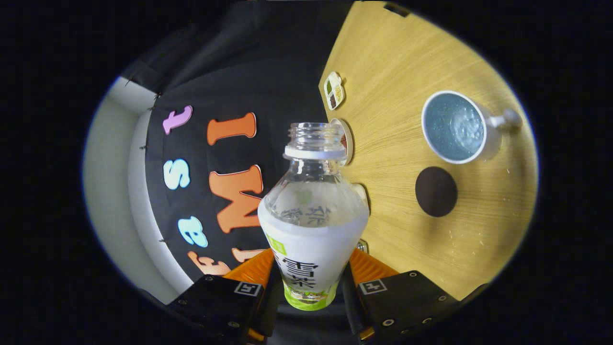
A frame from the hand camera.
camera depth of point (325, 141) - 7.3 cm
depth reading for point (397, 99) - 24.8 cm
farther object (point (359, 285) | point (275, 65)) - Point (275, 65)
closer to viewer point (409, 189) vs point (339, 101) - Point (409, 189)
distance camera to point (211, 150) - 72.5 cm
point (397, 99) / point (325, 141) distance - 29.6 cm
